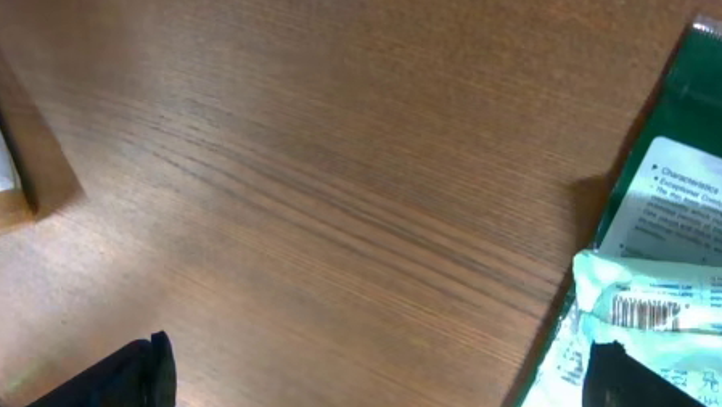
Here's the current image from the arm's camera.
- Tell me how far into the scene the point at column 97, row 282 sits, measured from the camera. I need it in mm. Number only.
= 376
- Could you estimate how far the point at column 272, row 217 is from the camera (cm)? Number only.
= 29.5
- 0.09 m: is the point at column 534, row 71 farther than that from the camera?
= yes
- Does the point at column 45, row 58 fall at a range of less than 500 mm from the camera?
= yes
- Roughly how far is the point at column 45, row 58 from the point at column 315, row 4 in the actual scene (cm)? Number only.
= 19.5
